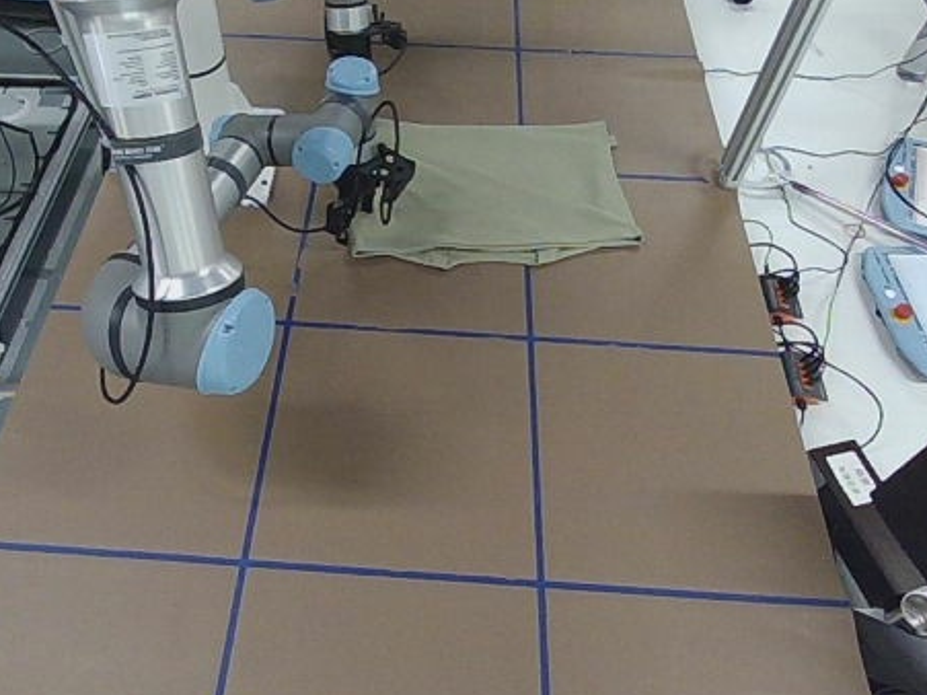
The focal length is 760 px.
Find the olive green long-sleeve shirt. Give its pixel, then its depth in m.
(477, 192), 1.425 m
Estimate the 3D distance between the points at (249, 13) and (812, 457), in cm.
149.2
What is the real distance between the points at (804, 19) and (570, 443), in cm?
73.8
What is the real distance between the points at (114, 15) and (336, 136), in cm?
43.3
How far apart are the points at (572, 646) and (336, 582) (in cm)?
31.2
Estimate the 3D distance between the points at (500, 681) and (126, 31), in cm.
82.3
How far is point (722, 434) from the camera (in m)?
1.132
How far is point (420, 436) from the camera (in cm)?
112.8
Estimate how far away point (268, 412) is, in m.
1.156
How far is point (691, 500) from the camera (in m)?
1.076
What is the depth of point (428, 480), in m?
1.090
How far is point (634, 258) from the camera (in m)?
1.343
